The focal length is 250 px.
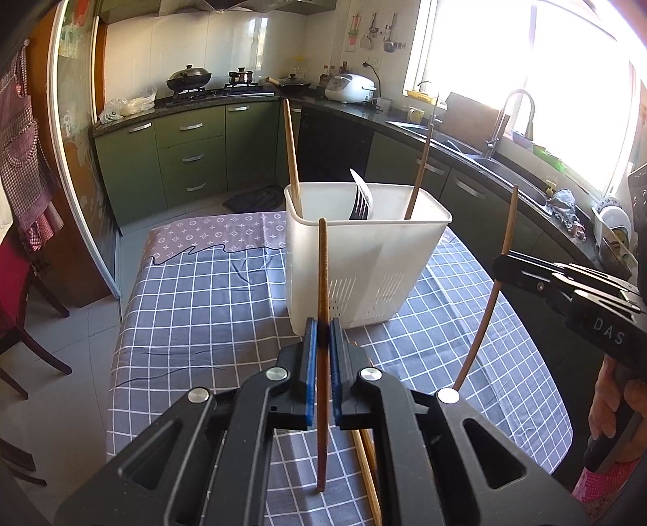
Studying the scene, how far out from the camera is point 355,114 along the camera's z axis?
3.429ft

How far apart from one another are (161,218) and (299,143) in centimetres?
110.7

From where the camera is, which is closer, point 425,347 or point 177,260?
point 425,347

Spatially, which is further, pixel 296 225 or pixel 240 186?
pixel 240 186

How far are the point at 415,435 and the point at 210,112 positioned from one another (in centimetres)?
171.3

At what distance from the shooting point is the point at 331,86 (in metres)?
1.330

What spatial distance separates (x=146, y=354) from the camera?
22.2 centimetres

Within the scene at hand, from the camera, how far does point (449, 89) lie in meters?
1.103

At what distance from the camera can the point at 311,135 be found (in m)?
1.347

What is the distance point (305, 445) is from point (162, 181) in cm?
170.9

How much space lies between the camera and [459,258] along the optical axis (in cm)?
42.8

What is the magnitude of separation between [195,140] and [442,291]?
5.287 feet

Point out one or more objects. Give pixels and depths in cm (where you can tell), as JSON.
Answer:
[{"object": "wooden chopstick", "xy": [322, 283]}, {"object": "sink counter", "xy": [485, 150], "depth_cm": 92.7}, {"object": "tablecloth", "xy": [194, 308], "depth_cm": 28.2}, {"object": "white plastic utensil holder", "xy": [366, 259], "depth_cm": 20.4}]

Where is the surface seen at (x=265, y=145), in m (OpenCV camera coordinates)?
(-0.408, -0.877, 1.648)

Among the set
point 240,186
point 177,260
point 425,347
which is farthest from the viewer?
point 240,186

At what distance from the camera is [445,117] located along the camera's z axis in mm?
1101

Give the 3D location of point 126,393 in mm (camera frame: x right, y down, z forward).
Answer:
(-214, 141, 181)

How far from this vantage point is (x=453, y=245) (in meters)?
0.458
